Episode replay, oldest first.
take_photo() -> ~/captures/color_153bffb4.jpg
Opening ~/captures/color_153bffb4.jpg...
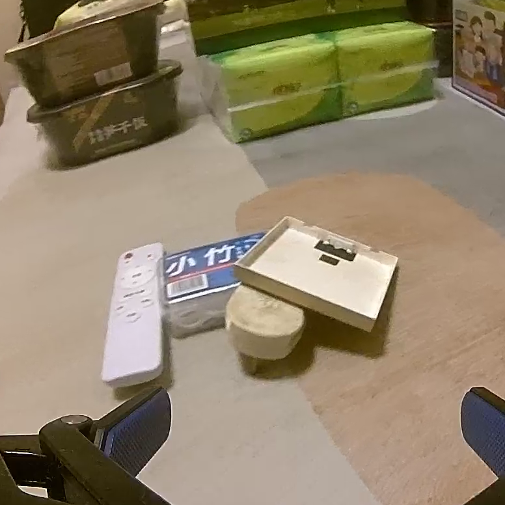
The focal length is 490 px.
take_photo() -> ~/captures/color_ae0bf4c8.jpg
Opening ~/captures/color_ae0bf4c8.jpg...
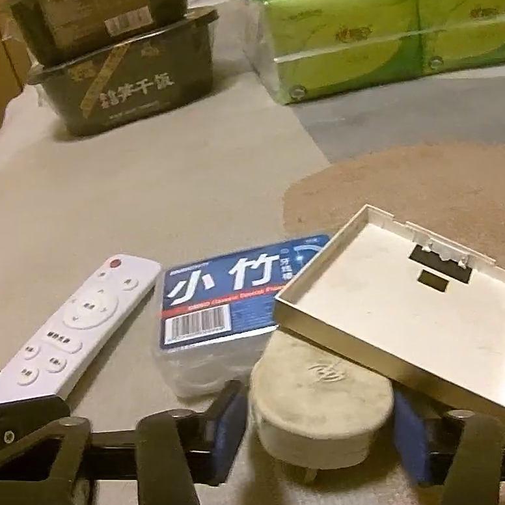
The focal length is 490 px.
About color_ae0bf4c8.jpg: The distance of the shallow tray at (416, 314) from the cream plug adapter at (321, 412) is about 5.7 centimetres.
